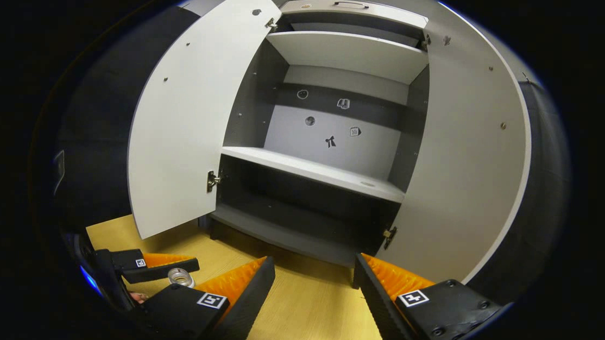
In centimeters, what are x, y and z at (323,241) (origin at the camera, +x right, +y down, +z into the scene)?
(6.1, 24.2, 47.6)

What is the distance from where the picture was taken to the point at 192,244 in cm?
45.5

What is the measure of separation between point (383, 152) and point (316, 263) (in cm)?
49.5

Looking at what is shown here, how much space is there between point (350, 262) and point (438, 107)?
48.4cm

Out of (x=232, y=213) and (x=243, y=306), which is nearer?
(x=243, y=306)

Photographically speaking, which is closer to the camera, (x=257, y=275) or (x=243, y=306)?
(x=243, y=306)

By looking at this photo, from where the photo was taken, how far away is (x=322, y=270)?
0.478 metres

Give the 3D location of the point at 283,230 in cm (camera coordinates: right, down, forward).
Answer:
(-6.0, 20.3, 49.0)

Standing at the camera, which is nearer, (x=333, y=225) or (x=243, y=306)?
(x=243, y=306)

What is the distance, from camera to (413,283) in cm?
6.8

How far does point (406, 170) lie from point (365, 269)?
379 millimetres

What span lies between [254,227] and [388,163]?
503 millimetres

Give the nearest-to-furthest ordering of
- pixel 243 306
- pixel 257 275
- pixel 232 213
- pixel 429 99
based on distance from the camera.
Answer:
pixel 243 306
pixel 257 275
pixel 429 99
pixel 232 213

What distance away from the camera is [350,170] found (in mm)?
599

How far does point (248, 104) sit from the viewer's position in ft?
1.590

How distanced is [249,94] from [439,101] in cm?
50.3

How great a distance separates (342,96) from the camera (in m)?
0.577

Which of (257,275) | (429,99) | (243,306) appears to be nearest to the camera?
(243,306)

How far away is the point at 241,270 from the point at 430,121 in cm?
42.7

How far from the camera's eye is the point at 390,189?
1.273 feet

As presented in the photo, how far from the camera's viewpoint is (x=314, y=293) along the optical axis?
36.8 centimetres

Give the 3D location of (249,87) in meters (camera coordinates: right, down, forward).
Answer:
(-0.162, -0.284, 0.456)

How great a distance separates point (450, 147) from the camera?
7.95 inches
